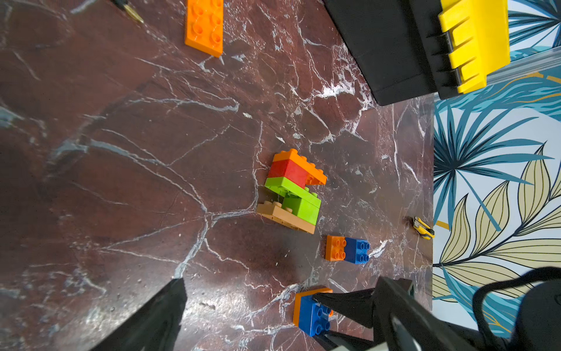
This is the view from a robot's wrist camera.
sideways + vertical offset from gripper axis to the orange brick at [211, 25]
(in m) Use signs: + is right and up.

-0.063, 0.122

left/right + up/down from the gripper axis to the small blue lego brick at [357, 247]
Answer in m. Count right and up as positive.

0.113, -0.129

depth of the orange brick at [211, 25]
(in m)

0.181

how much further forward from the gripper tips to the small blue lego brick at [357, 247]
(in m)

0.147

